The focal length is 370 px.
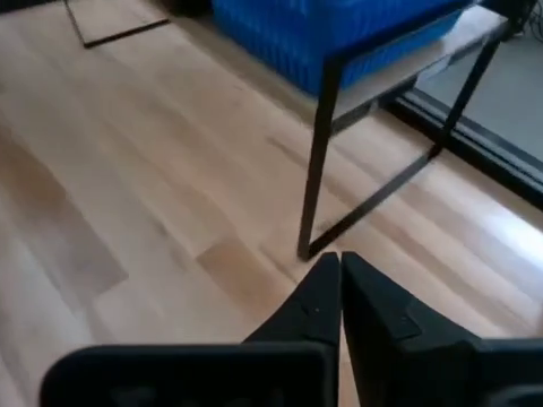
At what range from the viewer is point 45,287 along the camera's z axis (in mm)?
283

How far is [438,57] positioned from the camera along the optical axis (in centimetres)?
22.0

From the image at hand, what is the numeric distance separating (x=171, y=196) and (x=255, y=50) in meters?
0.169

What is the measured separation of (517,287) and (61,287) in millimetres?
358

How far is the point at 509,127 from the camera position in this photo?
167.8 cm

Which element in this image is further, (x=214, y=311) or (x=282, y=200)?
(x=282, y=200)

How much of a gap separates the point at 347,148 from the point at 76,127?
0.912 feet

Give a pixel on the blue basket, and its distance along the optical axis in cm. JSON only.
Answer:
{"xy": [324, 27], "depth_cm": 16.0}

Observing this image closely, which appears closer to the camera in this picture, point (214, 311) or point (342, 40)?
point (342, 40)

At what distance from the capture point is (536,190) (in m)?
0.336

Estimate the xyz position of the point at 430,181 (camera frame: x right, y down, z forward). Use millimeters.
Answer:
(161, -22, 357)

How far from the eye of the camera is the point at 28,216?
1.056 feet

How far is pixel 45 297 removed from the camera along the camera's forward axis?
0.911ft

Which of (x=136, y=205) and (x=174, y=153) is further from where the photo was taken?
(x=174, y=153)

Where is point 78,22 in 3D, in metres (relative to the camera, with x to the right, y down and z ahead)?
(-0.257, -0.244, 0.519)

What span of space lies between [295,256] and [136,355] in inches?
10.59

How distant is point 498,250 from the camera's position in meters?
0.308

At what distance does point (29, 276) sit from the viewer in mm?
288
